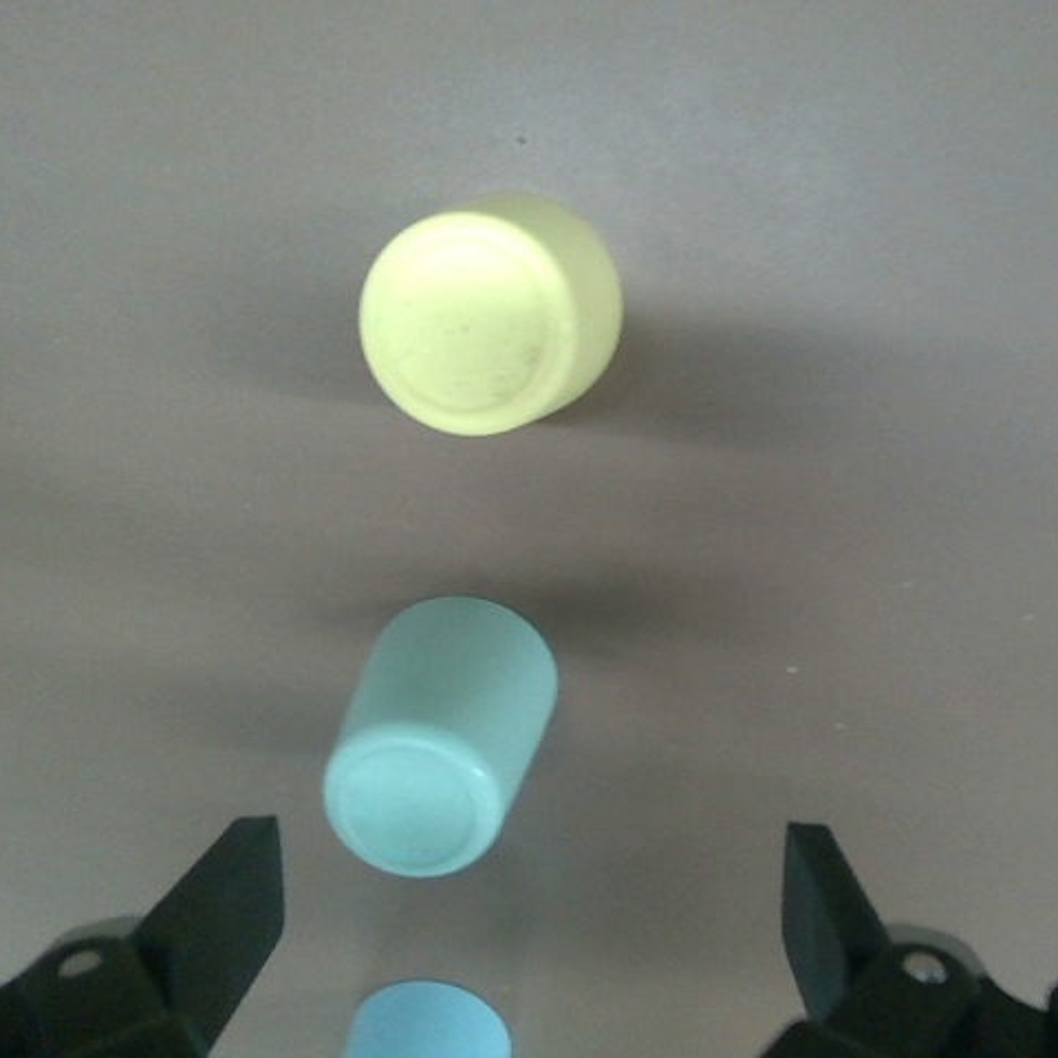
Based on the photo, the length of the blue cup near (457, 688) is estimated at 10 centimeters.
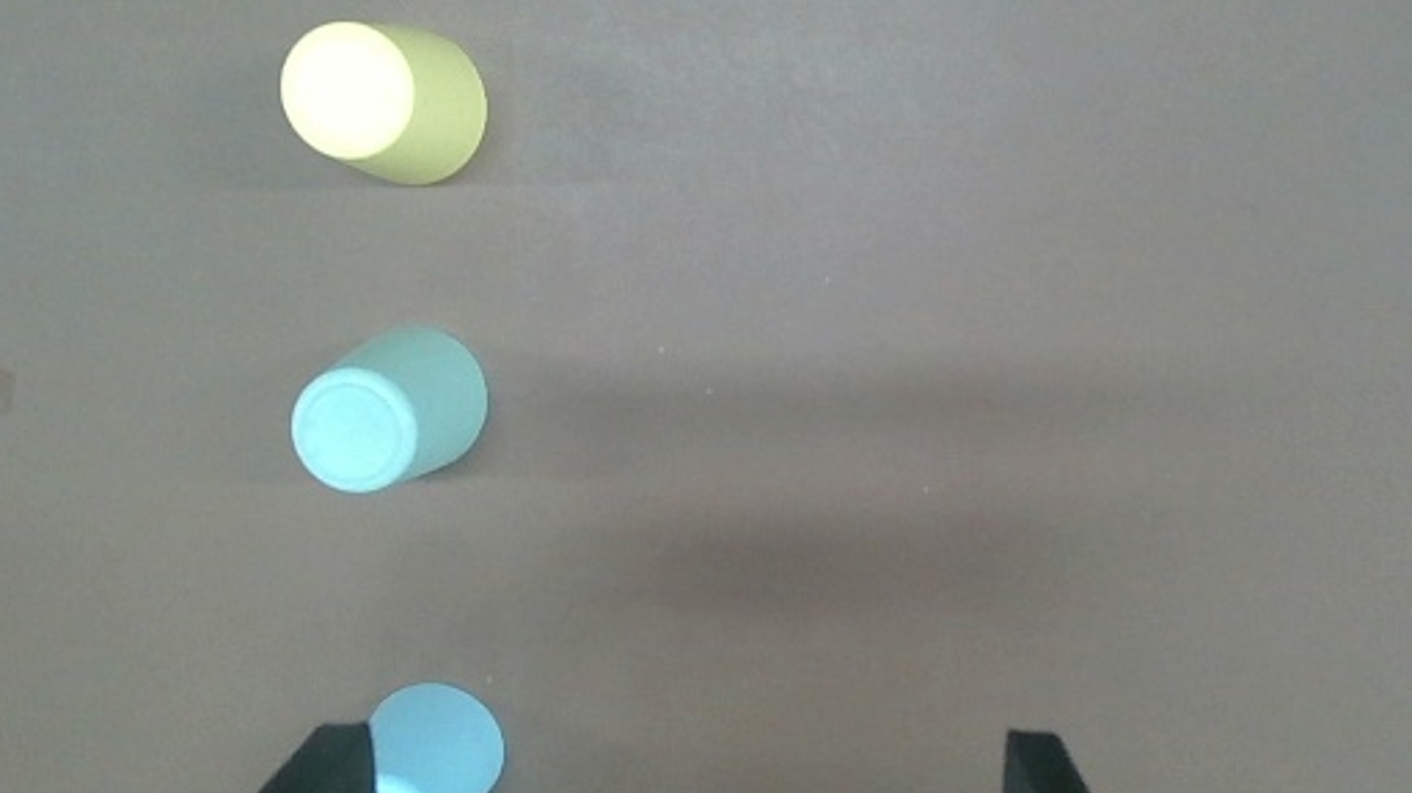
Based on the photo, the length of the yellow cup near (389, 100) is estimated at 10 centimeters.
